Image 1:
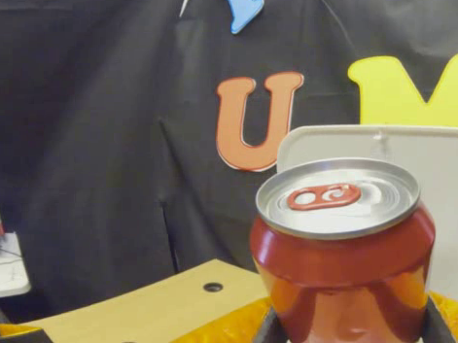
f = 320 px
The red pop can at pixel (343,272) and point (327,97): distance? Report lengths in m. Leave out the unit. 0.687
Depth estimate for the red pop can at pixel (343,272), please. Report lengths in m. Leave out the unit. 0.075
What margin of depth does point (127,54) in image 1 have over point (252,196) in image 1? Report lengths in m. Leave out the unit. 0.171
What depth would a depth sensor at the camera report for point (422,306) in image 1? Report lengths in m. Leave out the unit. 0.090
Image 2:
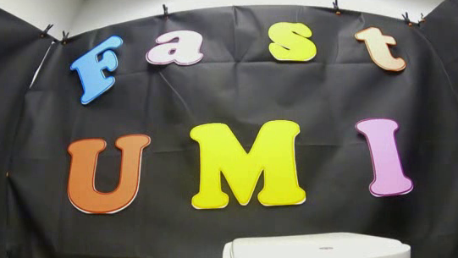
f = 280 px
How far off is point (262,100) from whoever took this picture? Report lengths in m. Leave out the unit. 0.900
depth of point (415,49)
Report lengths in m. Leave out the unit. 0.898
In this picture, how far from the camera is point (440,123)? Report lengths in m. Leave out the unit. 0.767
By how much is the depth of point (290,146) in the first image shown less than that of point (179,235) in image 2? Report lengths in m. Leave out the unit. 0.460
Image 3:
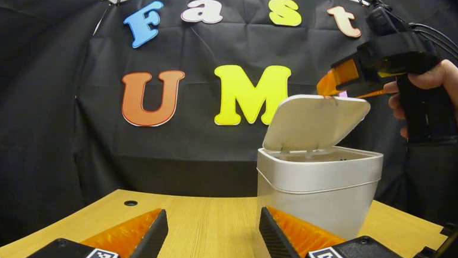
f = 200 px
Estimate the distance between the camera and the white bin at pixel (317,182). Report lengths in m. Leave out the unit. 0.223
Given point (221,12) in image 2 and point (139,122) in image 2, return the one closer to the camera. point (139,122) in image 2
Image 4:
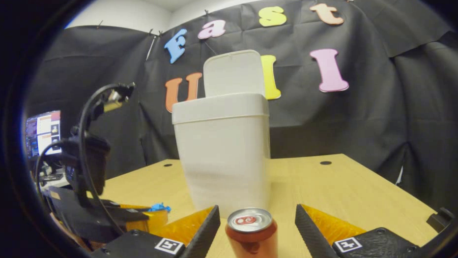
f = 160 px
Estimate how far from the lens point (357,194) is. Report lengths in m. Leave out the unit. 0.258
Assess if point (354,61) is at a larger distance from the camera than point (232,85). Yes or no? yes
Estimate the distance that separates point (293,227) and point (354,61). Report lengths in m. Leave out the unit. 0.911
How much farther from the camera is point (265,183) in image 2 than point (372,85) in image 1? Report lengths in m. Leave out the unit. 0.186
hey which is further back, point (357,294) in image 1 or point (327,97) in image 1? point (327,97) in image 1
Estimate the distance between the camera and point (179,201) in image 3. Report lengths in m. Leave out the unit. 0.672
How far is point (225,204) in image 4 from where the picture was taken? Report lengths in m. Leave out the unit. 0.299
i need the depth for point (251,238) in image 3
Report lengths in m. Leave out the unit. 0.430
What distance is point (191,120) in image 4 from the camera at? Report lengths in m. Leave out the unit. 0.294
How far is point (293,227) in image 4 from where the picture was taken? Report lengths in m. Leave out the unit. 0.228
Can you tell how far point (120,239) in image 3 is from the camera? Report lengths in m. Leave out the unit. 0.081
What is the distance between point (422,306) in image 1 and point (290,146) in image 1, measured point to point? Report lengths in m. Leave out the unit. 0.187
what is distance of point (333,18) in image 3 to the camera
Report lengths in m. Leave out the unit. 0.794
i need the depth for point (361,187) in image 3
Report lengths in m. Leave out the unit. 0.223
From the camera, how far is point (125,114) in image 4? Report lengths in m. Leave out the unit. 1.048
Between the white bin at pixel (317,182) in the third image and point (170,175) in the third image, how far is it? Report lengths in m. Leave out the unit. 0.679
